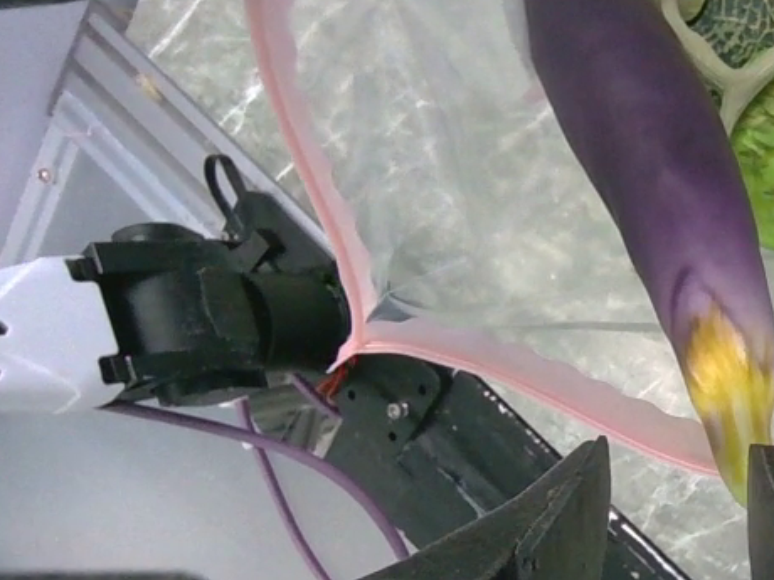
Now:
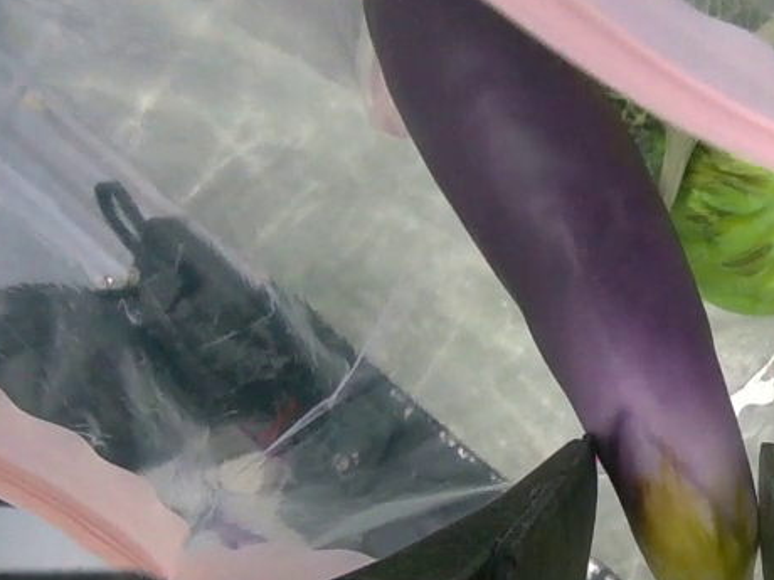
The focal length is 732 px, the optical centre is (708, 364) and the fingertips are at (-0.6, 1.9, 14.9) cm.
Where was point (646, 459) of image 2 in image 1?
[699, 302]
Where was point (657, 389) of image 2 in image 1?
[714, 255]
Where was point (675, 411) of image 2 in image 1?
[726, 272]
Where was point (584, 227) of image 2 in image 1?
[678, 141]
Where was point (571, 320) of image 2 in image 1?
[652, 209]
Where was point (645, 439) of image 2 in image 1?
[700, 288]
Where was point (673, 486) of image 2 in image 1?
[718, 323]
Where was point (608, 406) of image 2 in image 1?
[674, 265]
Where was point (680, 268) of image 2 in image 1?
[736, 179]
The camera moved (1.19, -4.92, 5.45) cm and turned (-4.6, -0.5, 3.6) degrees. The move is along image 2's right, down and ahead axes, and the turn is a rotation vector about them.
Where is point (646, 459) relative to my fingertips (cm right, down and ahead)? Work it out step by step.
In image 1: (699, 302)
Lens distortion: small
Corrected for the turn = (699, 302) rotated by (4.6, 0.5, -3.6) degrees = (700, 243)
Disparity in y = 243 - 459 = -216 px
Pixels from centre = 243 - 364 = -121 px
Depth = (focal length * move down - pixels from centre * move ahead) / disparity = (732 * (-4.92) - (-121) * 5.45) / (-216) = (-3601.44 - (-659.45)) / (-216) = -2941.99 / (-216) = 13.6 cm
Right of the camera = (x - centre x) * depth / focal length = (646 - 708) * 13.6 / 732 = -1.2 cm
Down from the camera = (y - centre y) * depth / focal length = (459 - 364) * 13.6 / 732 = 1.8 cm
From the fingertips = (right, down, depth) - fingertips = (-1.2, 1.8, 13.6) - (-0.6, 1.9, 14.9) = (-0.6, -0.1, -1.3) cm
Between the fingers? maybe
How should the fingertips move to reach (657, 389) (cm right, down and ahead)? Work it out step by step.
In image 1: (714, 255)
Lens distortion: small
Corrected for the turn = (714, 255) rotated by (4.6, 0.5, -3.6) degrees = (712, 194)
Disparity in y = 194 - 389 = -195 px
Pixels from centre = 194 - 364 = -170 px
Depth = (focal length * move down - pixels from centre * move ahead) / disparity = (732 * (-4.92) - (-170) * 5.45) / (-195) = (-3601.44 - (-926.5)) / (-195) = -2674.94 / (-195) = 13.7 cm
Right of the camera = (x - centre x) * depth / focal length = (657 - 708) * 13.7 / 732 = -1.0 cm
Down from the camera = (y - centre y) * depth / focal length = (389 - 364) * 13.7 / 732 = 0.5 cm
From the fingertips = (right, down, depth) - fingertips = (-1.0, 0.5, 13.7) - (-0.6, 1.9, 14.9) = (-0.4, -1.4, -1.2) cm
Between the fingers? no
